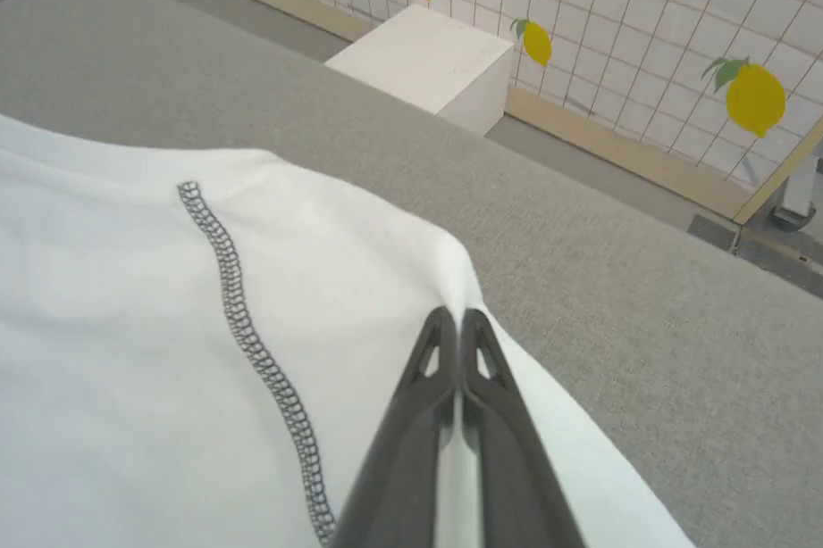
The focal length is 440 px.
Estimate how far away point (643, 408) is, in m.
0.21
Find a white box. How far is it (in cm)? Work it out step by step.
Location: (424, 54)
Opposite edges: (370, 32), (506, 94)
Span in pixels = sqrt((506 - 370)^2 + (94 - 32)^2) = 149 px
Real span: about 26.4 cm
Depth = focal length * real span / span in pixels = 440 * 26.4 / 149 = 78.0 cm
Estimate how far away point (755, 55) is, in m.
0.56
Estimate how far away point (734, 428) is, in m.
0.20
